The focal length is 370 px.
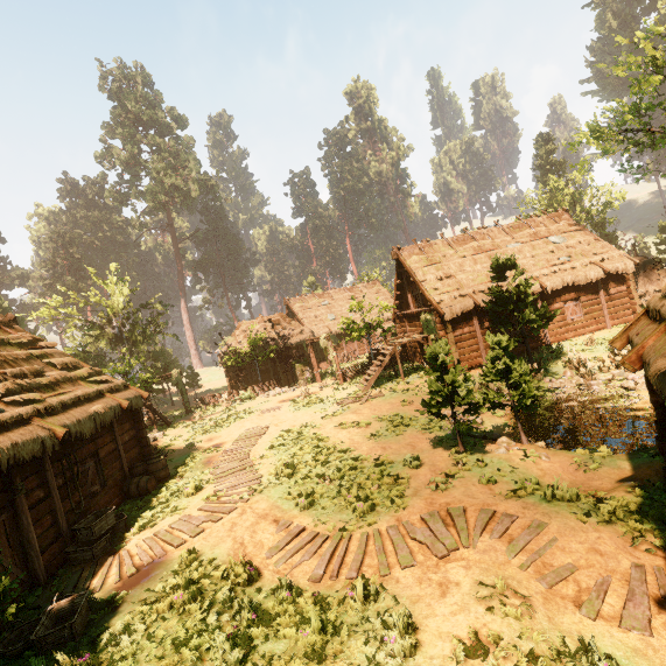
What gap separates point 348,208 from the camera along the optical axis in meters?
78.4

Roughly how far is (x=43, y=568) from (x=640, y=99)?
125 ft

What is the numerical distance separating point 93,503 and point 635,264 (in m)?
28.4

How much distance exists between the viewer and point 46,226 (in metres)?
74.2

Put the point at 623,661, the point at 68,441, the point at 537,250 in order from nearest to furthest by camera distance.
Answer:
1. the point at 623,661
2. the point at 68,441
3. the point at 537,250

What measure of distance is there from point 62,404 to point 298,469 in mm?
7717

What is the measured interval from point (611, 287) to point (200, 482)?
79.0ft

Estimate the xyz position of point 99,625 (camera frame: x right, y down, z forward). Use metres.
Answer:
(-4.38, 5.49, 7.17)

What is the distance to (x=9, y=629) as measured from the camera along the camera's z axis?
767 centimetres

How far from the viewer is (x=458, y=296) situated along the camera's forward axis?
2074 cm

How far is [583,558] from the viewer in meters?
6.73

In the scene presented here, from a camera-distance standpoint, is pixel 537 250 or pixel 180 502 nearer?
pixel 180 502

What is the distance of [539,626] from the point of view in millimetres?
5563

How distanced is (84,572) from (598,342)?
924 inches

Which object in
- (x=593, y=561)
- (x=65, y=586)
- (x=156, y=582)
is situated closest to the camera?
(x=593, y=561)

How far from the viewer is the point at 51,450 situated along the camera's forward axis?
998 cm

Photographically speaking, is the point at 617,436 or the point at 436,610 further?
the point at 617,436

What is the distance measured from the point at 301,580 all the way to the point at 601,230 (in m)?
49.1

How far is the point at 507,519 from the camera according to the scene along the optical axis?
8.11m

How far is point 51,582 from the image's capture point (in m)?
9.07

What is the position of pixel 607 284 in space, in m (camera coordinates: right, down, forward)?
(16.17, -2.90, 21.70)

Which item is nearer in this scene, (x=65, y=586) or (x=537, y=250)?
(x=65, y=586)

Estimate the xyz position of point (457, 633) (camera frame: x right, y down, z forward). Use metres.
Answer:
(1.87, 4.48, 5.61)
